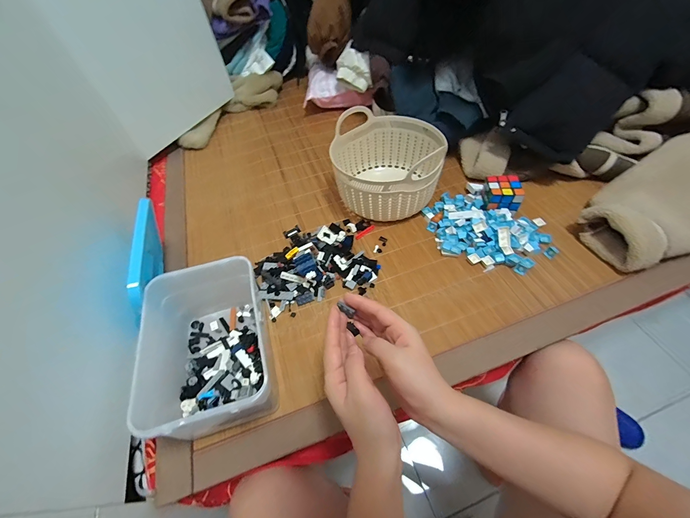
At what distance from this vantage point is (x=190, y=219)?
679mm

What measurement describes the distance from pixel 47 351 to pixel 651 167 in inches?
40.52

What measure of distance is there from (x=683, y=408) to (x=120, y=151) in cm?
162.3

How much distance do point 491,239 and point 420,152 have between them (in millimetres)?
257

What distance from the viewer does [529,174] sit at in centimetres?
64.9

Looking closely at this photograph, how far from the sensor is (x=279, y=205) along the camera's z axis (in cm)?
68.7

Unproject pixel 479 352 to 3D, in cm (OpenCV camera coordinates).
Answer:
(20.8, 14.4, 45.8)

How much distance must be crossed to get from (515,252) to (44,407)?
0.710 metres

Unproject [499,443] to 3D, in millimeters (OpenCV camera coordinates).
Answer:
(148, 177, 283)

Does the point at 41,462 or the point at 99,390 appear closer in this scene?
the point at 41,462

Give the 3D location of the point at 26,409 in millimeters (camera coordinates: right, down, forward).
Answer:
(-342, 161, 318)

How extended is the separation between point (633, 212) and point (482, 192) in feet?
0.795

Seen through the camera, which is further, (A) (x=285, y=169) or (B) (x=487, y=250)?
(A) (x=285, y=169)

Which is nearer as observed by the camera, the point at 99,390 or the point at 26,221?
the point at 99,390

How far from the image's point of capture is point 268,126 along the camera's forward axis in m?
0.904

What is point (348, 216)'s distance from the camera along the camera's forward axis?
0.651 m

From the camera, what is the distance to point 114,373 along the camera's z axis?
0.430m

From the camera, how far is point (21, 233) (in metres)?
0.425

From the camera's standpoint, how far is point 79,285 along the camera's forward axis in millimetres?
461

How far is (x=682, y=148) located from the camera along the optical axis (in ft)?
1.818

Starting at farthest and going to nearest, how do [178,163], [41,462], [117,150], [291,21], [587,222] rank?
1. [291,21]
2. [178,163]
3. [117,150]
4. [587,222]
5. [41,462]

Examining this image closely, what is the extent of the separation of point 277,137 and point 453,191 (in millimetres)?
526

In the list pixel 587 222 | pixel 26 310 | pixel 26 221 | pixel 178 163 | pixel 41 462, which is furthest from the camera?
pixel 178 163
